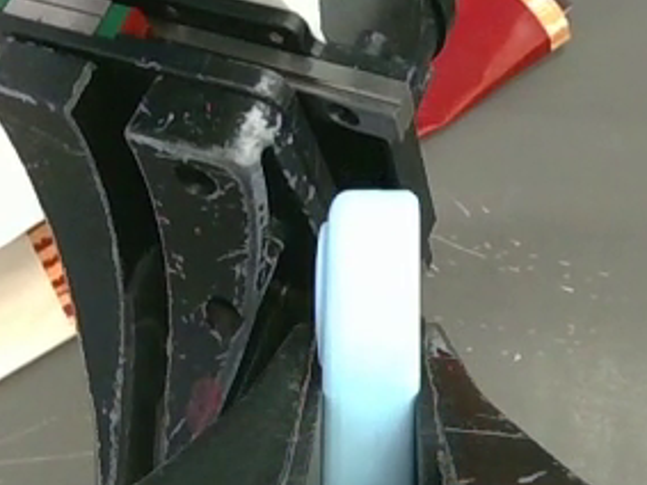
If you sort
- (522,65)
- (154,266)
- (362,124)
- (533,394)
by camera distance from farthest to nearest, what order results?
(522,65), (533,394), (154,266), (362,124)

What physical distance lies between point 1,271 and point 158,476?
0.373 metres

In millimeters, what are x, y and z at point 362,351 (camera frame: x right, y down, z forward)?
(5, 13, 108)

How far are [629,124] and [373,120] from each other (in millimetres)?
341

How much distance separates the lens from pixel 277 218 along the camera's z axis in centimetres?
16.3

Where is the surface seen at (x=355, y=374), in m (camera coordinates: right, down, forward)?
(0.004, 0.016, 0.107)

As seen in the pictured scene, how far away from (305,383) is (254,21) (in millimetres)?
61

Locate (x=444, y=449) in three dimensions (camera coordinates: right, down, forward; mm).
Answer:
(12, 21, 91)

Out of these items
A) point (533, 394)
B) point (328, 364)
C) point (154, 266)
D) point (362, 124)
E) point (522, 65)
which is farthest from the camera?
point (522, 65)

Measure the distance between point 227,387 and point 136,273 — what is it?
0.093ft

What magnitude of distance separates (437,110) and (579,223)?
90 mm

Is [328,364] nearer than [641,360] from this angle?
Yes

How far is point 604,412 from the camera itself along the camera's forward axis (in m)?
0.389

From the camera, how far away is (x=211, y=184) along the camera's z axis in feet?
0.471

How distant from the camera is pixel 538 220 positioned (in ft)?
1.409

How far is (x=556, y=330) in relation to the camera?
406 millimetres

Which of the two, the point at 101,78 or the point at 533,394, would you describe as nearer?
the point at 101,78

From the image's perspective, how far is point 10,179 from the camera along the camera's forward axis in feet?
1.410

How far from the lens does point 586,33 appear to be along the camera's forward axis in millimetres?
472

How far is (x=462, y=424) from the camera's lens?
3.86 inches

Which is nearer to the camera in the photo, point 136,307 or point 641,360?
point 136,307

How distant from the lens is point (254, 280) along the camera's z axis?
0.518 feet

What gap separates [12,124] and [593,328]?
31.2 centimetres
